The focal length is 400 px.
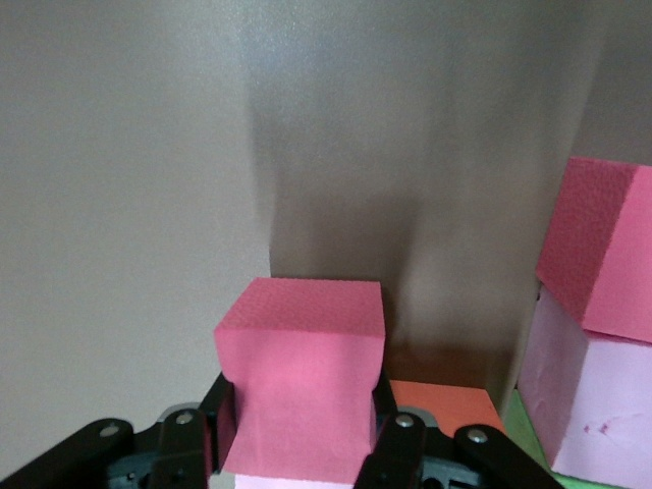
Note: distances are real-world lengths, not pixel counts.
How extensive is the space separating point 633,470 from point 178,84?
0.25m

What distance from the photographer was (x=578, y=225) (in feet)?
0.52

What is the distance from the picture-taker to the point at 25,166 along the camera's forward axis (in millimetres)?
196

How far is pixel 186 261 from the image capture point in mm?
206

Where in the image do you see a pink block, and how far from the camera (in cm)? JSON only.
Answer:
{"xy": [572, 406], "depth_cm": 15.3}

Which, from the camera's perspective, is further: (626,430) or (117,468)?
(626,430)

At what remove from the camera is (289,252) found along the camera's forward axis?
201mm

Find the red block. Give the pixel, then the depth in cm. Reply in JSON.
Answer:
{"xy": [301, 358], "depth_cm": 13.3}

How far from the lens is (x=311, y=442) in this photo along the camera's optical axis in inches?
5.52

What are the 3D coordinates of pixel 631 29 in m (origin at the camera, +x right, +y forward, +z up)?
(0.125, 0.163, 0.091)

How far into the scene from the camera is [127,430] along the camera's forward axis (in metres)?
0.11

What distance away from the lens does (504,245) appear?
0.19 meters

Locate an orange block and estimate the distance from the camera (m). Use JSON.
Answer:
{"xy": [445, 402], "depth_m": 0.207}

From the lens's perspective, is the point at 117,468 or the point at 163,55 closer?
the point at 117,468

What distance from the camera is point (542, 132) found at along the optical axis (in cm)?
17.7

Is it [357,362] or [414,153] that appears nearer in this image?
[357,362]

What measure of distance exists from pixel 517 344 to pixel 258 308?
0.469ft

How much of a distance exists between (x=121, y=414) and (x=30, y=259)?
10.5 cm

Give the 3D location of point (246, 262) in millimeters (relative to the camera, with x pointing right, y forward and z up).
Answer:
(-43, 204, -7)

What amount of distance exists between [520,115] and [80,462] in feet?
0.66
